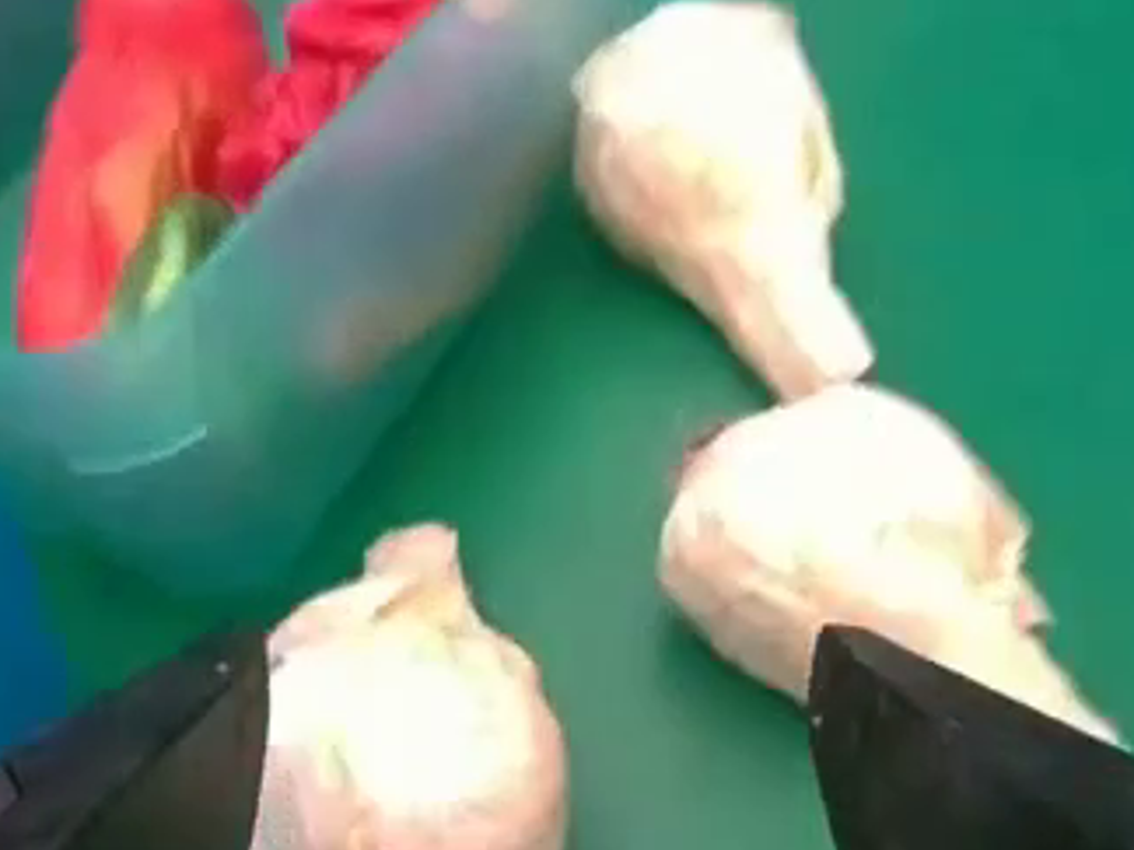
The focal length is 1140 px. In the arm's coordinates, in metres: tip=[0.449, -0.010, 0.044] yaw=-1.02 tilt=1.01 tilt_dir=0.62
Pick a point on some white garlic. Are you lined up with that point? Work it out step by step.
White garlic: at (407, 848)
Going straight down, the gripper lands at: (523, 772)
Gap right in the picture ~ -0.012 m
Gap up in the picture ~ -0.009 m
Picture right, in the arm's axes = (cos(yaw), sin(yaw)) = (cos(-1.02), sin(-1.02)) = (0.523, -0.852)
Picture up, in the arm's axes = (-sin(yaw), cos(yaw)) = (0.852, 0.523)
Move = gap right * picture right + gap up * picture up = -0.012 * (0.523, -0.852) + (-0.009) * (0.852, 0.523) = (-0.014, 0.006) m
Goal = tip + move = (0.449, -0.010) + (-0.014, 0.006) = (0.435, -0.004) m
Length of the move = sqrt((-0.014)**2 + 0.006**2) = 0.015 m
Lined up (within 0.02 m)? 0.015 < 0.02, so yes
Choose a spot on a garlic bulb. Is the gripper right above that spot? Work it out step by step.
Garlic bulb: at (708, 176)
Going straight down, the gripper lands at: (523, 772)
Gap right in the picture ~ 0.035 m
Gap up in the picture ~ 0.097 m
Picture right, in the arm's axes = (cos(yaw), sin(yaw)) = (cos(-1.02), sin(-1.02)) = (0.523, -0.852)
Picture up, in the arm's axes = (-sin(yaw), cos(yaw)) = (0.852, 0.523)
Move = gap right * picture right + gap up * picture up = 0.035 * (0.523, -0.852) + 0.097 * (0.852, 0.523) = (0.101, 0.021) m
Goal = tip + move = (0.449, -0.010) + (0.101, 0.021) = (0.550, 0.011) m
Length of the move = sqrt(0.101**2 + 0.021**2) = 0.103 m
Lined up (within 0.02 m)? 0.103 >= 0.02, so no
